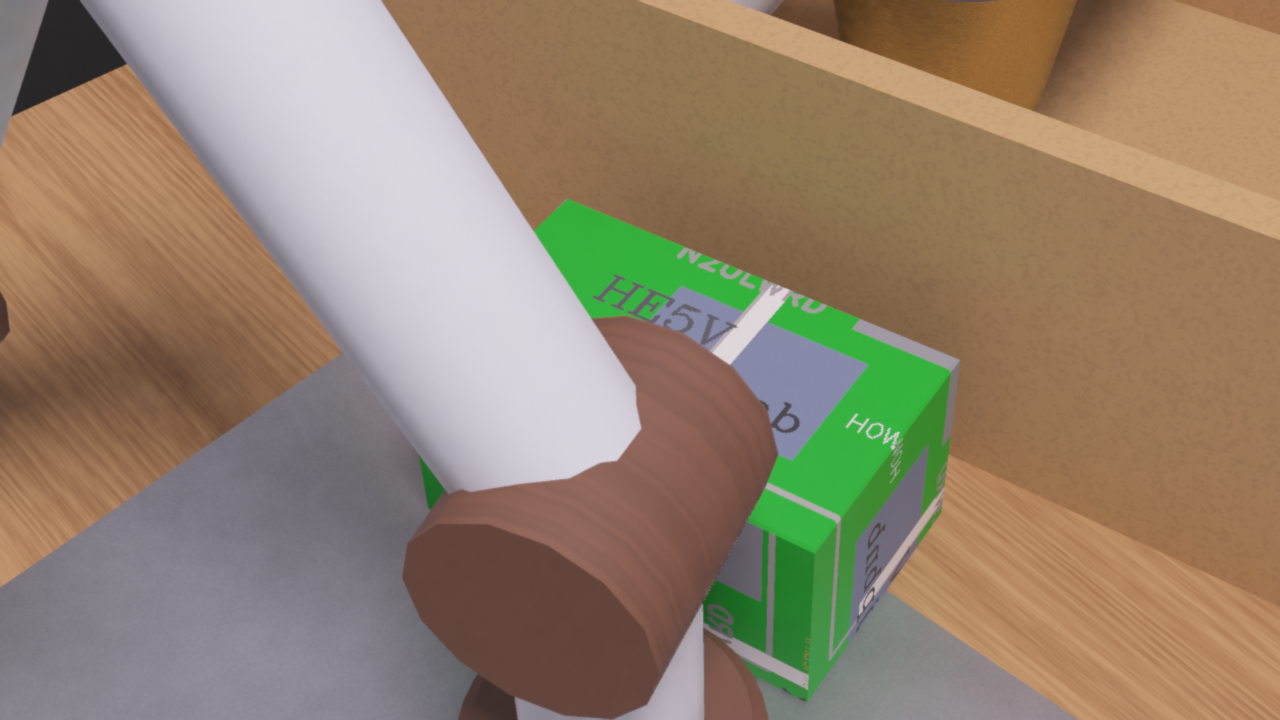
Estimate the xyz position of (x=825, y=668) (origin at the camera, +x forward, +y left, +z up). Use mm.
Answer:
(491, -49, -81)

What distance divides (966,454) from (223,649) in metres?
0.218

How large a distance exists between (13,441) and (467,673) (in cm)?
16.9

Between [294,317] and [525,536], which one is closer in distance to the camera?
[525,536]

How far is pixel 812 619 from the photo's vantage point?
46.4 centimetres

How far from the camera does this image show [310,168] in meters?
0.328

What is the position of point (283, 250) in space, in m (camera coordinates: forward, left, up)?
(0.341, 0.065, 0.020)

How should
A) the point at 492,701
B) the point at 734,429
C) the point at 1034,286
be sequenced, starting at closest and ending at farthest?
the point at 734,429 < the point at 492,701 < the point at 1034,286

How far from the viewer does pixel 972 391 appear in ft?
1.728

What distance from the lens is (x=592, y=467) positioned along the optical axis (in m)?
0.364

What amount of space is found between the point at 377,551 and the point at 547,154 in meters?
0.134

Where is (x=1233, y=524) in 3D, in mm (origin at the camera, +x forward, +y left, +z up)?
(498, -158, -44)

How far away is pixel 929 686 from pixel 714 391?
0.481ft

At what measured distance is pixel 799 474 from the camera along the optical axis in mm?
462

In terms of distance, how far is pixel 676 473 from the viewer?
1.218 feet

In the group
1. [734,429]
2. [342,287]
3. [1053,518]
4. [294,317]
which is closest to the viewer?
[342,287]

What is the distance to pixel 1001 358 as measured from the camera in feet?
1.679

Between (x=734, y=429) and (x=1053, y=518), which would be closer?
(x=734, y=429)

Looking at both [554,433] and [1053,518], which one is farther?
[1053,518]

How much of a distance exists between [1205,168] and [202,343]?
33.9cm

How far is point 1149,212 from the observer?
1.478ft

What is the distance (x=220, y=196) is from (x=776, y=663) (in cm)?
27.7

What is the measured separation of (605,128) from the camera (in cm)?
55.2
